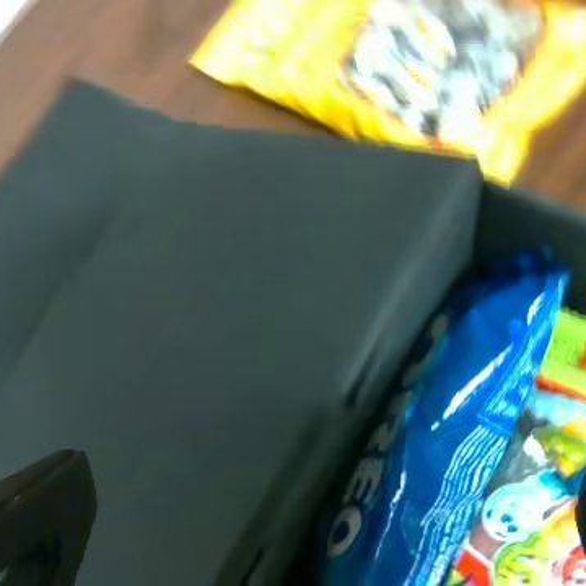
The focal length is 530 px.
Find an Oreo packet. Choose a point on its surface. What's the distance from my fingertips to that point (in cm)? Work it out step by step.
Where the fingertips would meet: at (325, 481), depth ≈ 9.5 cm
Oreo packet: at (456, 425), depth ≈ 16.2 cm
Ahead = object depth - fingertip depth = 16.2 - 9.5 = 6.7 cm
Right of the fingertips ≈ 3.9 cm
Down from the fingertips ≈ 0.7 cm
Total distance = √(ahead² + right² + down²) = √(6.7² + 3.9² + 0.7²) = 7.8 cm
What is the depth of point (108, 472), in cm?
17.4
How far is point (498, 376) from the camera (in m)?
0.16
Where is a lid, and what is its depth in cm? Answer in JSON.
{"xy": [165, 293], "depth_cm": 20.4}
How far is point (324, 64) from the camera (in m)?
0.24
